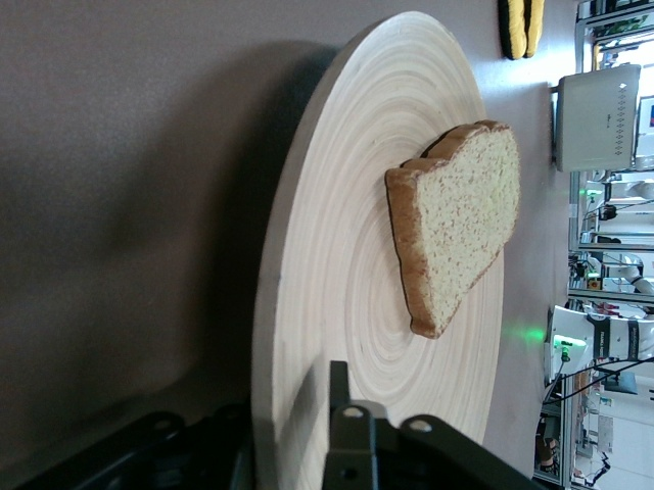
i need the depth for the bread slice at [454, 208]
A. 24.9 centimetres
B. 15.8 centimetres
A
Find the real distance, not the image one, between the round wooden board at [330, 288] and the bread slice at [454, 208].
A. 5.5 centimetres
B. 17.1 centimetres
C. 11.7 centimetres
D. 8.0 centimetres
C
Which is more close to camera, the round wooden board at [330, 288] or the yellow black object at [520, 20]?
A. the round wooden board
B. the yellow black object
A
